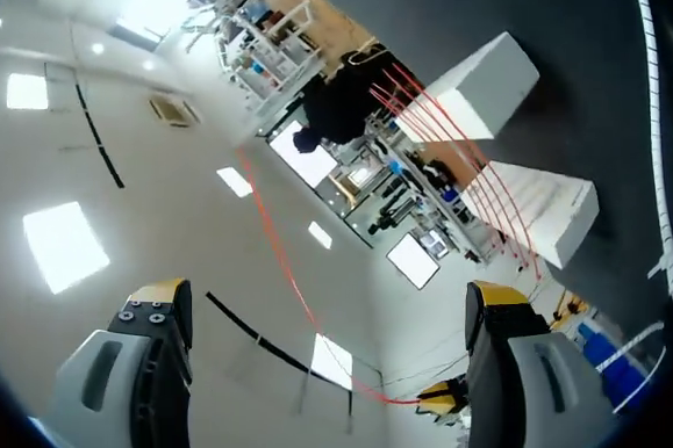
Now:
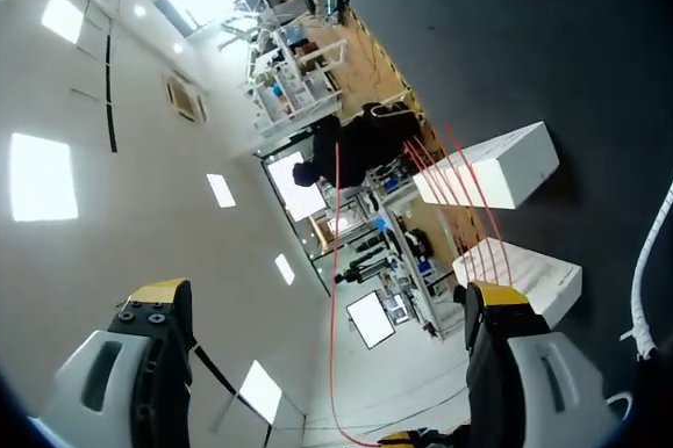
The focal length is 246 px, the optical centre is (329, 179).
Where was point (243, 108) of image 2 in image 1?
[231, 96]
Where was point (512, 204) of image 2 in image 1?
[489, 134]
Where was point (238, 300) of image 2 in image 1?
[284, 278]
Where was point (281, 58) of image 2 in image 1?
[251, 37]
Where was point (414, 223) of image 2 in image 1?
[430, 155]
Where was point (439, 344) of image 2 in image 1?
[484, 269]
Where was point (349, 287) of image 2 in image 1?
[385, 234]
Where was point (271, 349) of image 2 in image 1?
[330, 317]
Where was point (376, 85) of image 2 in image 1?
[351, 33]
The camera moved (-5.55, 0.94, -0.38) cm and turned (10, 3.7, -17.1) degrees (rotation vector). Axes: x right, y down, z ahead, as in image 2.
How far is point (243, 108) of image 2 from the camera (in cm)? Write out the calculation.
In image 1: (231, 96)
Lens distortion: too large to triangulate
Depth by eye ~ 481.9 cm
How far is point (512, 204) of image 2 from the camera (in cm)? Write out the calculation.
In image 1: (489, 134)
Lens distortion: too large to triangulate
Depth by eye ~ 20.9 cm
